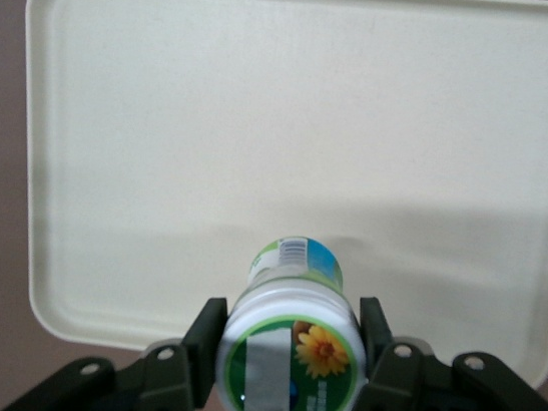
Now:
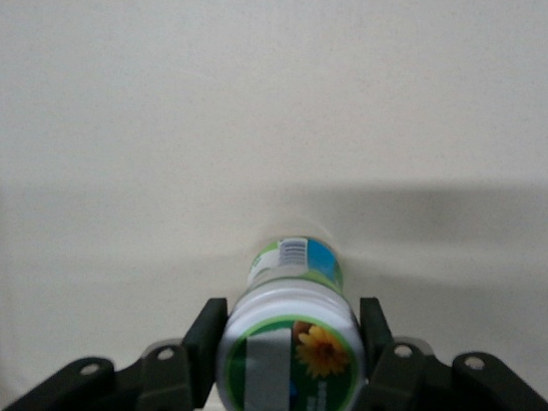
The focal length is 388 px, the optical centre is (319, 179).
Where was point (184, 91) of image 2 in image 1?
[220, 91]
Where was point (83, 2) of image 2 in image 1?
[149, 15]
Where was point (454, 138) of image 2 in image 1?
[424, 149]
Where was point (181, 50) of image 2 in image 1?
[221, 60]
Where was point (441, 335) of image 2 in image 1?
[400, 301]
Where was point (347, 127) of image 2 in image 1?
[342, 132]
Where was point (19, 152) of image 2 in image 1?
[84, 126]
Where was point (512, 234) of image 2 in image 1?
[462, 227]
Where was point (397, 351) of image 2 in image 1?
on the gripper
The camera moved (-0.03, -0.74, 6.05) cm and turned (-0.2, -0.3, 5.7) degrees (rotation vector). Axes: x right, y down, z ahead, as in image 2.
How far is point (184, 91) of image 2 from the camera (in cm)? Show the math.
Same point in image 1: (220, 91)
Lens distortion: small
With the camera's turn undone = (220, 91) rotated by (0.2, 0.3, -5.7) degrees = (214, 100)
Disparity in x = 214 − 184 = 30 px
Pixels from centre = 214 − 319 = -105 px
Depth = (focal length × move right − pixels from centre × move ahead) ÷ disparity = (388 × (-0.03) − (-105) × 6.05) ÷ 30 = (-11.64 − (-635.25)) ÷ 30 = 623.61 ÷ 30 = 20.8 cm
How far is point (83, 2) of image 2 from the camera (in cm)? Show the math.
Same point in image 1: (149, 15)
Lens distortion: small
With the camera's turn undone = (149, 15) rotated by (0.2, 0.3, -5.7) degrees = (136, 31)
Disparity in x = 136 − 83 = 53 px
Pixels from centre = 136 − 319 = -183 px
Depth = (focal length × move right − pixels from centre × move ahead) ÷ disparity = (388 × (-0.03) − (-183) × 6.05) ÷ 53 = (-11.64 − (-1107.15)) ÷ 53 = 1095.51 ÷ 53 = 20.7 cm
